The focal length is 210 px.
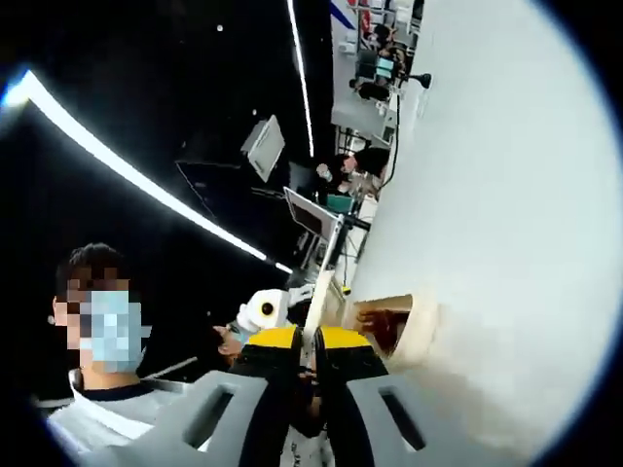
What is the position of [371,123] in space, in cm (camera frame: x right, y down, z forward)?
(161.0, -281.7, 456.3)

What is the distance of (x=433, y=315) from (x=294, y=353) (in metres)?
0.094

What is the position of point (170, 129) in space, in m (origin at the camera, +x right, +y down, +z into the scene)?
(-1.664, -1.248, 1.849)

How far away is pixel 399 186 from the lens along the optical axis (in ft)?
1.400

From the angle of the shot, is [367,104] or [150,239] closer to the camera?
[150,239]

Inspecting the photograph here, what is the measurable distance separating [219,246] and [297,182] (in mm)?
2208

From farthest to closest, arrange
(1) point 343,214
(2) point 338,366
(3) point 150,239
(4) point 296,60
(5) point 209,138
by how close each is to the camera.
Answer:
(4) point 296,60 → (5) point 209,138 → (3) point 150,239 → (1) point 343,214 → (2) point 338,366

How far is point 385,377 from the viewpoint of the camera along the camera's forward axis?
5.5cm

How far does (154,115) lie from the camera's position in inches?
60.56

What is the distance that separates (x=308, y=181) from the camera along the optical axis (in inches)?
84.46

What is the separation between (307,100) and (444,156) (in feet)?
15.720

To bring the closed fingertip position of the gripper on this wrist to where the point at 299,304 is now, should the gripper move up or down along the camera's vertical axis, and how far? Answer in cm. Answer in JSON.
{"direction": "down", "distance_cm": 6.2}

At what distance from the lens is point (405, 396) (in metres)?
0.043

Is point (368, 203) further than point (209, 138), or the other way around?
point (209, 138)

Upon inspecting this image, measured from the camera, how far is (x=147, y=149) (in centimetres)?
167.8

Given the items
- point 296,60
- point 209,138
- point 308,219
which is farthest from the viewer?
point 296,60

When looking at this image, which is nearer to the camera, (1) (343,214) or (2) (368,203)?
(1) (343,214)

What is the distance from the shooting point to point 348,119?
4871 millimetres

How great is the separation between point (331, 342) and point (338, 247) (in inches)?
25.72

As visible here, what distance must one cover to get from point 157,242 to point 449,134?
309.8 centimetres

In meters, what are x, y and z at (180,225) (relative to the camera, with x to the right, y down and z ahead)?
(-1.871, -0.113, 2.600)

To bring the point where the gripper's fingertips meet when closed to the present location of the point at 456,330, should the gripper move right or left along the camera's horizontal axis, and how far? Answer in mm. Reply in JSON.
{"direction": "right", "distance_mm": 70}

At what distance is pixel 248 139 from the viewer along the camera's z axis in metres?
2.949

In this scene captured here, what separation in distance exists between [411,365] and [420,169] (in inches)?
11.09

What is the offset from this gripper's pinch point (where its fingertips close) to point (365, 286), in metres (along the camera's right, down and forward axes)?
(0.109, 0.058, 0.286)

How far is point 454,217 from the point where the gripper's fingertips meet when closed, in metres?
0.126

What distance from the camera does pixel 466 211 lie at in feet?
0.382
